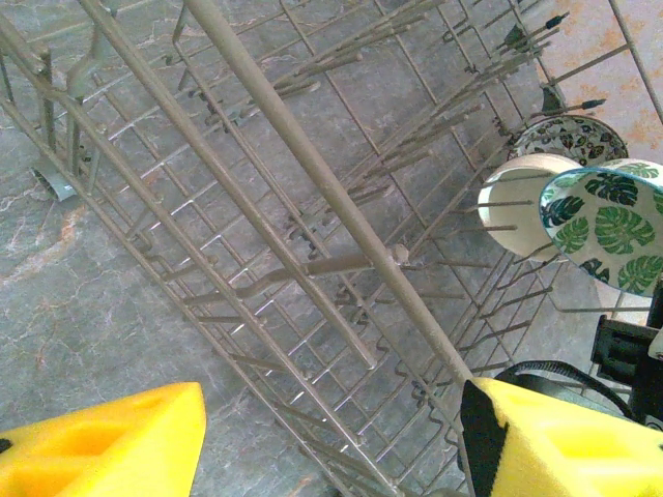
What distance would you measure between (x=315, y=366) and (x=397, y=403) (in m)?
0.10

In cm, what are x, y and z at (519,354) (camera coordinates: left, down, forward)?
(-23.6, 12.9, 49.6)

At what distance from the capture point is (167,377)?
0.937 ft

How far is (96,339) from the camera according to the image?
0.877 ft

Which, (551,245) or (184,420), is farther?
(551,245)

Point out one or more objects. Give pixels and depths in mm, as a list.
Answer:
- white bowl (530,215): 408 mm
- dark-patterned bowl (565,135): 428 mm
- leaf-patterned bowl (606,223): 344 mm

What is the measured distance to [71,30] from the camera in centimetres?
28.8

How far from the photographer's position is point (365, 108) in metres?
0.42

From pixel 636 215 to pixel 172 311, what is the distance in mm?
372

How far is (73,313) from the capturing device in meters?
0.26

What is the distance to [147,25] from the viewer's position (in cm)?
31.7

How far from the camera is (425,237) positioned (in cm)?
43.9

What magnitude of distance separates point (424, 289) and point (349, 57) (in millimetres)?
253

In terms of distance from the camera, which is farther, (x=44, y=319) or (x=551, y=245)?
(x=551, y=245)

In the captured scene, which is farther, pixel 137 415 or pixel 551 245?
pixel 551 245

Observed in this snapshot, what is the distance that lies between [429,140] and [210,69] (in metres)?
0.24

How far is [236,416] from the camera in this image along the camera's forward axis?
12.08 inches

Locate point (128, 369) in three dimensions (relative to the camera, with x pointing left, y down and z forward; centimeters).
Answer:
(13.4, 8.1, 27.4)
